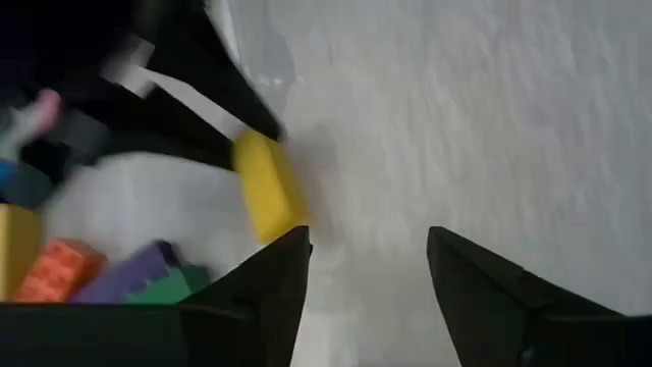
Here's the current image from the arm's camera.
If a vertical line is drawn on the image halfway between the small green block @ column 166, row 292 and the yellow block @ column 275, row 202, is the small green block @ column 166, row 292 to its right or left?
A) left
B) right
A
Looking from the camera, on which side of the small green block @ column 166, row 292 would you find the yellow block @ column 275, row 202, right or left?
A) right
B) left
A
